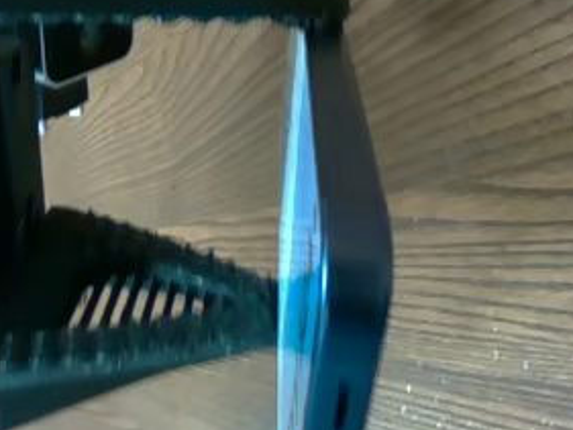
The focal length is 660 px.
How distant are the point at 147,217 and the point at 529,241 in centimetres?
32.9

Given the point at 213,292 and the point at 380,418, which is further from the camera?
the point at 380,418

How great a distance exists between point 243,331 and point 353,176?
0.270 feet

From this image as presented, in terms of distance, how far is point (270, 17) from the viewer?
11.4 cm

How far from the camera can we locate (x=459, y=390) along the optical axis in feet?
0.88

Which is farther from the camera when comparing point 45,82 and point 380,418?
point 380,418

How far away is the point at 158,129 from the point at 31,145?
0.999ft

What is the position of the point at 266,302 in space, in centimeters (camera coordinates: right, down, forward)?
(-0.5, 2.1, 16.2)

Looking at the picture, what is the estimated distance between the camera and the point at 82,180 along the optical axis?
2.006 feet

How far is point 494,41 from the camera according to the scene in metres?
0.23

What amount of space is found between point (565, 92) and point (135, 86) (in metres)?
0.35

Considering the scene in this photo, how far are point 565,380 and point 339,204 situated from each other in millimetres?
187

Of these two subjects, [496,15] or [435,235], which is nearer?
[496,15]

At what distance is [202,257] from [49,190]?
0.57 metres

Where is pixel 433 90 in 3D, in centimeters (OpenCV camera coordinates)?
(5.9, -5.0, 26.0)

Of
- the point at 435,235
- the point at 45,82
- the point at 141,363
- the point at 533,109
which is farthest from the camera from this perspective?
the point at 435,235

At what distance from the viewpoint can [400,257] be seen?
0.29 meters

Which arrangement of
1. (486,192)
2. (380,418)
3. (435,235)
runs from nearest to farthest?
(486,192) → (435,235) → (380,418)

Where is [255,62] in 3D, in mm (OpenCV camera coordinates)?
(-17, -84, 359)

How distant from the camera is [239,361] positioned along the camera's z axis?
412 mm

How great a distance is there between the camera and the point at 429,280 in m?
0.28

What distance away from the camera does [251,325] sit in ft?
0.51

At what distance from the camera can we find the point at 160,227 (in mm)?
483
